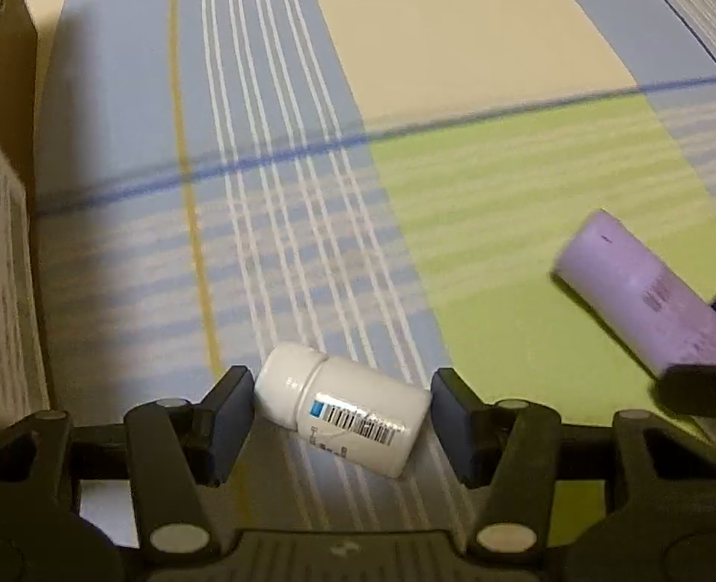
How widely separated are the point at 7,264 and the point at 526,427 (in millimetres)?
158

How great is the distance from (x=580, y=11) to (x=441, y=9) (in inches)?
3.32

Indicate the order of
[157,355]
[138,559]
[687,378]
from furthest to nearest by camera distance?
[157,355]
[687,378]
[138,559]

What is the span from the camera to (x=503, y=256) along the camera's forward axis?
0.663 feet

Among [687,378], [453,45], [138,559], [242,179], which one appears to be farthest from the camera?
[453,45]

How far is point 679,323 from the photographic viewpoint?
0.165m

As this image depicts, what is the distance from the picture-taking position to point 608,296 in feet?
0.576

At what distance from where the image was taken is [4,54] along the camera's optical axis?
0.611 feet

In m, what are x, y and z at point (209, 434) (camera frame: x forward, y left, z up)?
(0.107, 0.030, -0.029)

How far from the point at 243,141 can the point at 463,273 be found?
0.340ft

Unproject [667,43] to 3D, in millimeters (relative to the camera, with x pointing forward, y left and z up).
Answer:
(263, -181, 139)

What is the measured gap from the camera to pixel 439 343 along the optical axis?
0.187 metres

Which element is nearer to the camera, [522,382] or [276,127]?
[522,382]

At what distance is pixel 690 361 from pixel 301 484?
0.133m

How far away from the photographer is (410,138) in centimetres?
22.4

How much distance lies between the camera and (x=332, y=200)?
0.209 meters

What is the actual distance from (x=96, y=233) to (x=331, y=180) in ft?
0.313

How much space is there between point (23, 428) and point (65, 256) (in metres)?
0.128

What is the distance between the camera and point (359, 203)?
20.9 centimetres

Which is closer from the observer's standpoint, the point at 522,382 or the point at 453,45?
the point at 522,382

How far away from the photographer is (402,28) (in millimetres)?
253

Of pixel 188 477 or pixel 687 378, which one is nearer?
pixel 188 477

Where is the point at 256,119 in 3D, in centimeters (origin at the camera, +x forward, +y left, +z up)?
(22.5, 4.3, 7.2)
